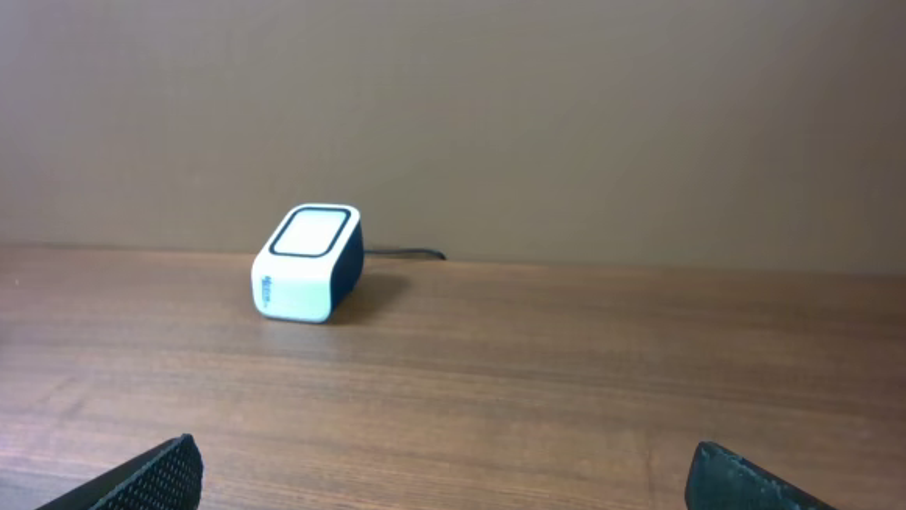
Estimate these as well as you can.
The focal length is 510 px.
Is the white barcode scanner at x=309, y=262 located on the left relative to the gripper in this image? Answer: yep
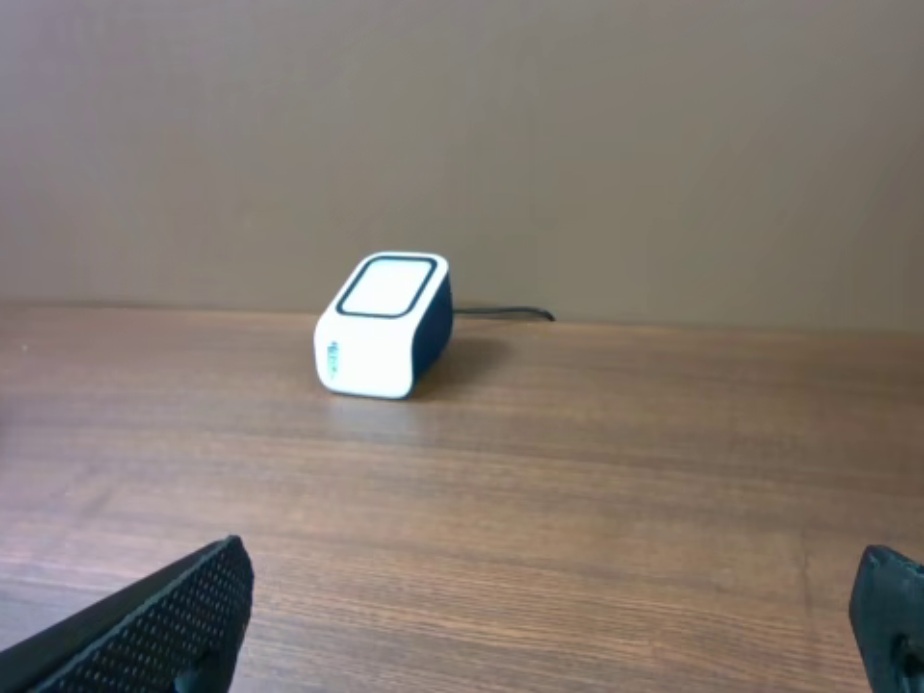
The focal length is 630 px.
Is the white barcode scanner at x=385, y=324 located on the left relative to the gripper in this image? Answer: yep
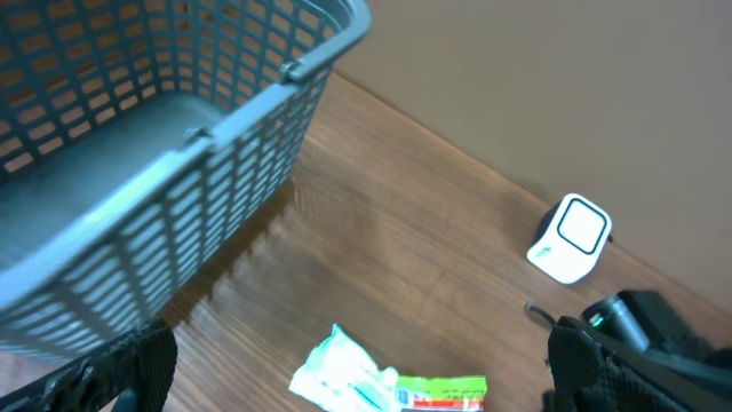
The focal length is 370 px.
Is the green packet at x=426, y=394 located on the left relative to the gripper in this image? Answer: nope
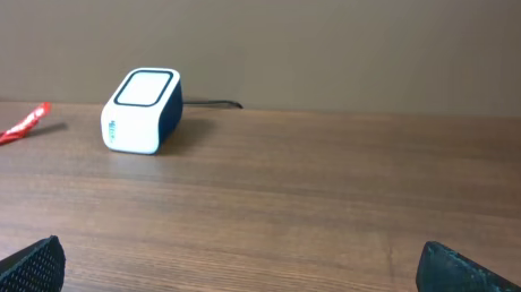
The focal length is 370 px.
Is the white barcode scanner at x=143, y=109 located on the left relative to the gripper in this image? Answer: yep
